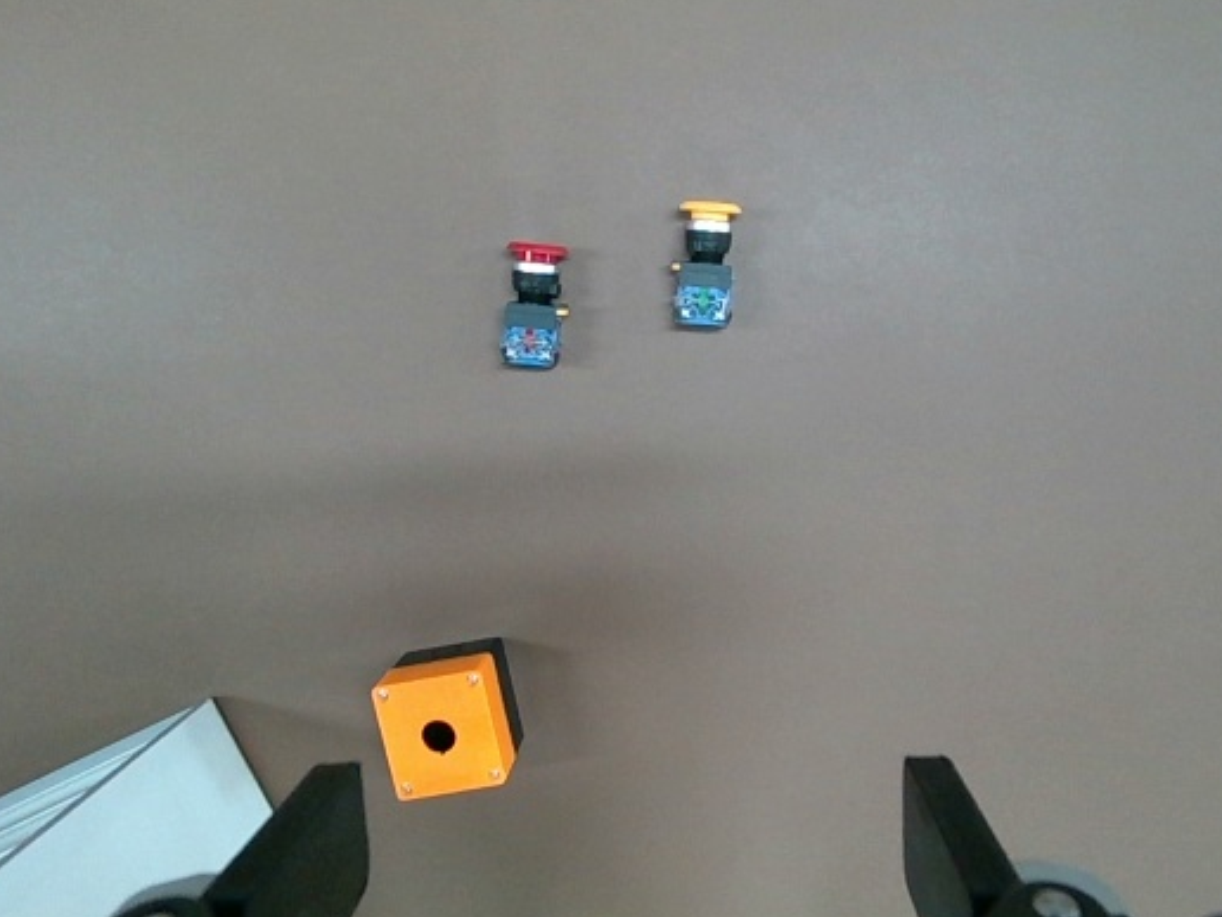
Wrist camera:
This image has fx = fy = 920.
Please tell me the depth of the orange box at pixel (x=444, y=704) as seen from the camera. I'd estimate 0.575 m.
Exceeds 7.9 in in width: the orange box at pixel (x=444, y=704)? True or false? False
